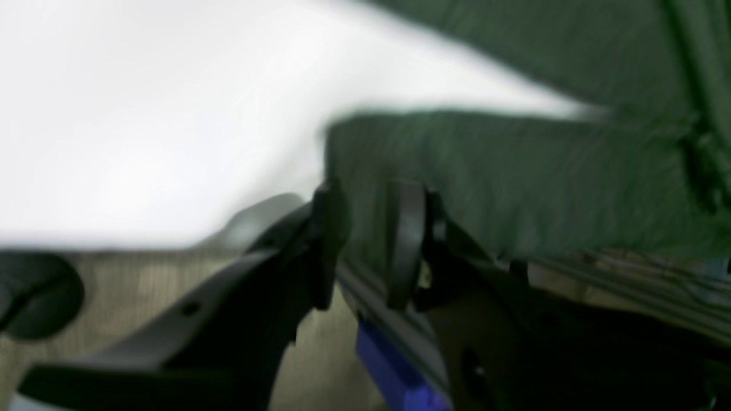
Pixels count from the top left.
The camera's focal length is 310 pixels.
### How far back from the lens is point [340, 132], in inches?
5.5 in

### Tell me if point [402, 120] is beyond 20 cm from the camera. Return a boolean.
False

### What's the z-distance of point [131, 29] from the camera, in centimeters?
10.4 cm

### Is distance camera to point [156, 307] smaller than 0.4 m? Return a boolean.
False

